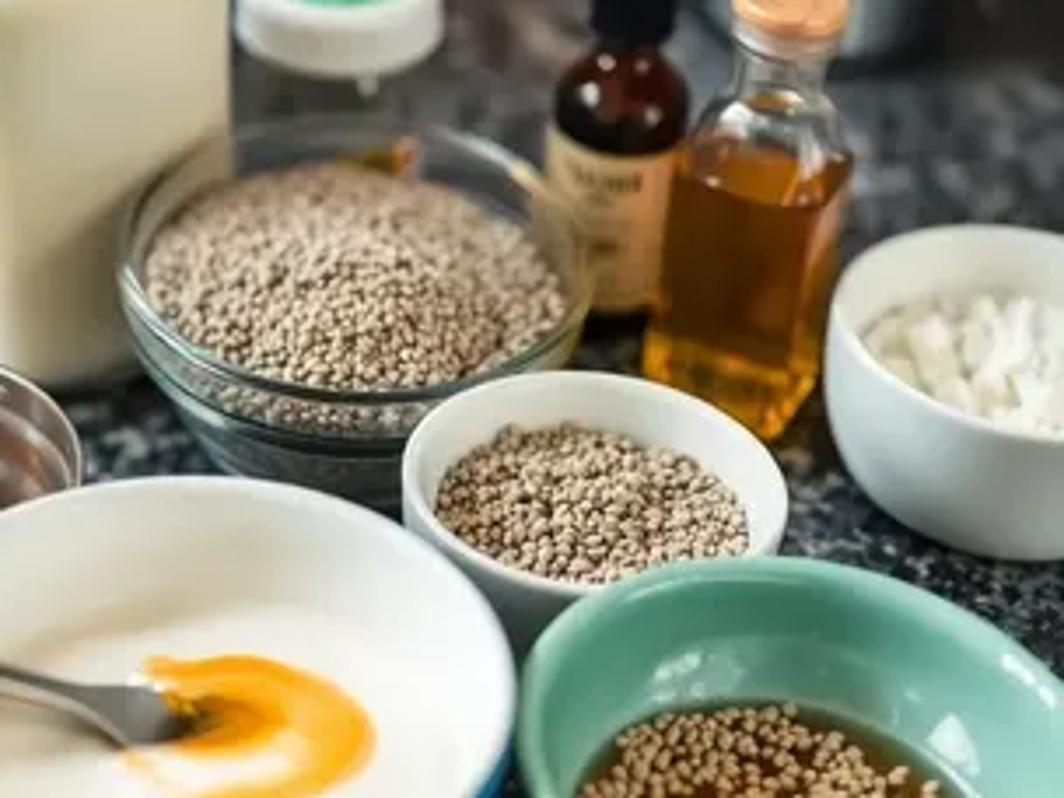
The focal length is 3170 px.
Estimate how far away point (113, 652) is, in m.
0.681
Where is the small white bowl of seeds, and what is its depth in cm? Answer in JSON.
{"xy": [582, 488], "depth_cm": 72.8}
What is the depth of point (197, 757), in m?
0.654
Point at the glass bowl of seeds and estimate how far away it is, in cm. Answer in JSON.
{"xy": [344, 292], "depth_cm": 75.8}
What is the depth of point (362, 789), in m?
0.647
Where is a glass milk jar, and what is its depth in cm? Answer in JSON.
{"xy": [43, 43], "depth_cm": 74.9}
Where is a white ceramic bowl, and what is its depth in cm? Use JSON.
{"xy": [600, 414], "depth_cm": 75.0}
